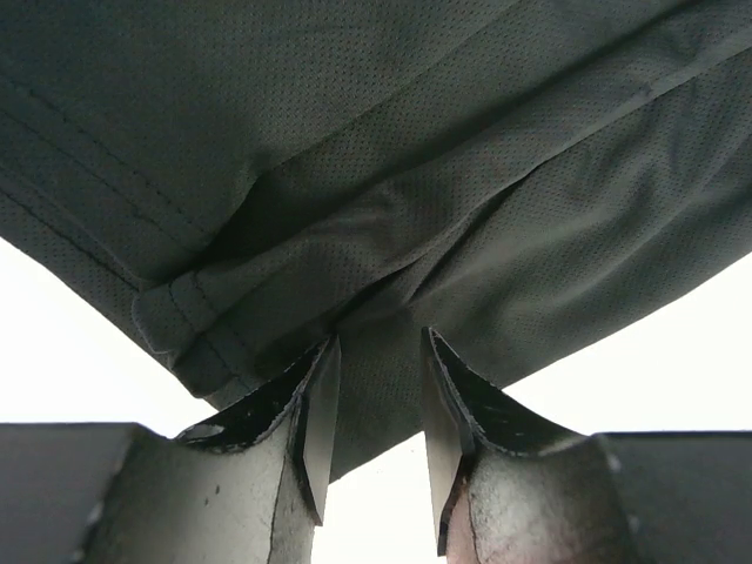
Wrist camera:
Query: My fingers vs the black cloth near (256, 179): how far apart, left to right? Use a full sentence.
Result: The sideways correction needed to align the end effector with the black cloth near (256, 179) is 3.0cm left.
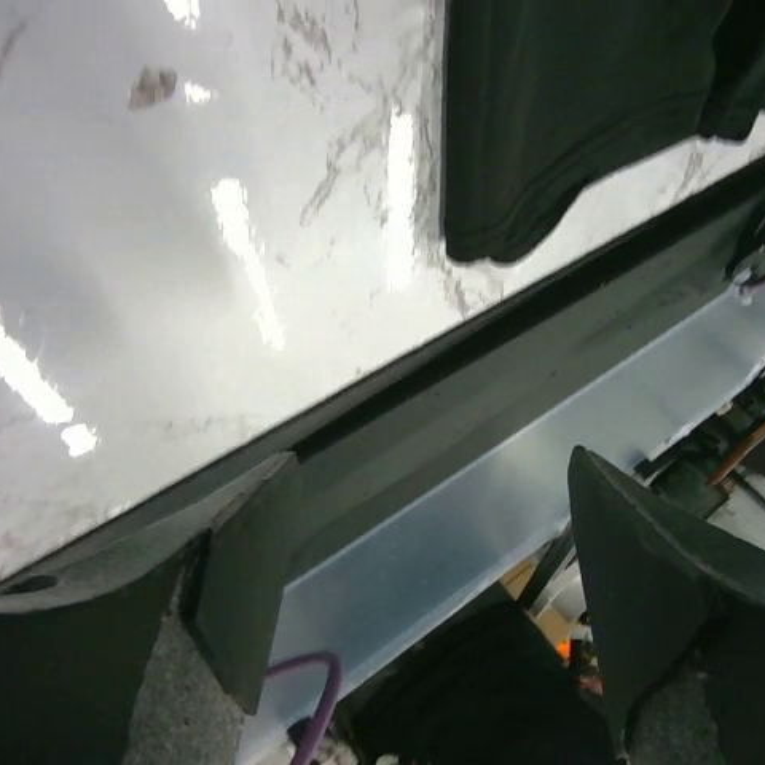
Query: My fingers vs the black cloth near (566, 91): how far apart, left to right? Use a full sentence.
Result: The sideways correction needed to align the end effector with the black cloth near (566, 91) is 4.4cm right.
